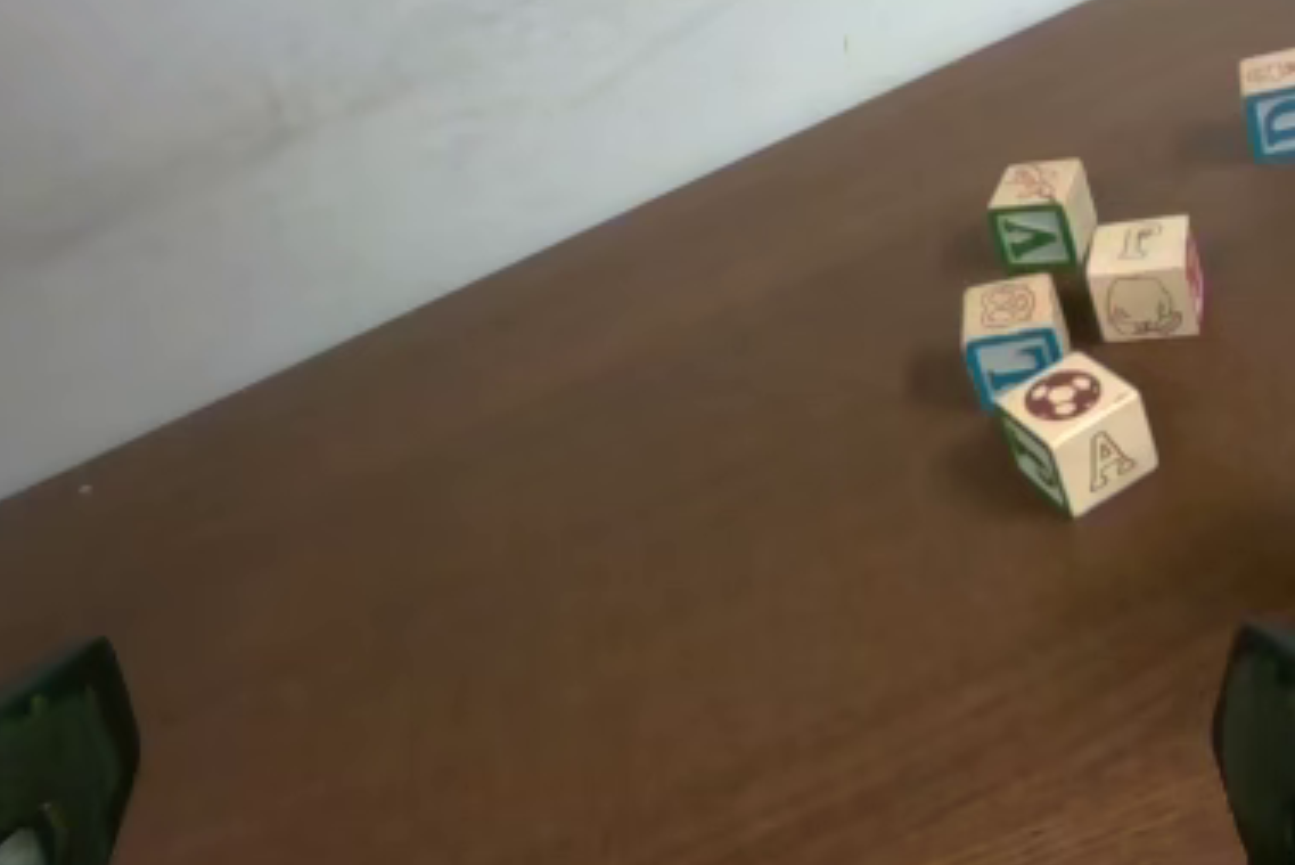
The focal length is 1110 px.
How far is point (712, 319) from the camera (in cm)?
50.0
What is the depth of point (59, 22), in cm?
55.8
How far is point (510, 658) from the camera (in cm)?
37.0
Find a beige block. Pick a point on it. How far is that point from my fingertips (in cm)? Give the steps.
Where the fingertips would meet: at (671, 691), depth: about 9.5 cm
Beige block: at (1146, 275), depth: about 35.2 cm
Forward = object depth - fingertip depth = 35.2 - 9.5 = 25.7 cm
Right of the fingertips: about 14.8 cm
Down from the fingertips: about -4.1 cm
Straight-line distance = sqrt(forward^2 + right^2 + down^2) = sqrt(25.7^2 + 14.8^2 + (-4.1)^2) = 29.9 cm
